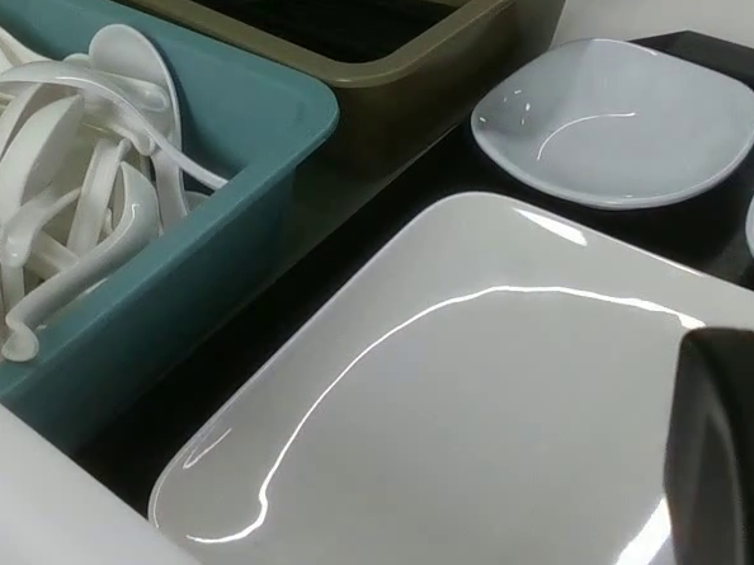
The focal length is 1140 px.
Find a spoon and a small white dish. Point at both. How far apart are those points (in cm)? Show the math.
Spoon: at (31, 74), depth: about 51.7 cm
Small white dish: at (617, 125), depth: about 60.0 cm
Offset across the image: about 28.7 cm
Depth offset = 60.0 - 51.7 = 8.3 cm
Total distance = sqrt(offset across the image^2 + depth offset^2) = sqrt(28.7^2 + 8.3^2) = 29.9 cm
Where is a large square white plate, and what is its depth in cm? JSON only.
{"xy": [443, 433], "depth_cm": 45.6}
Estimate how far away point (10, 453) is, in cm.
28.9
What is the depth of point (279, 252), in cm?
53.3
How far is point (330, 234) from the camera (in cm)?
56.6
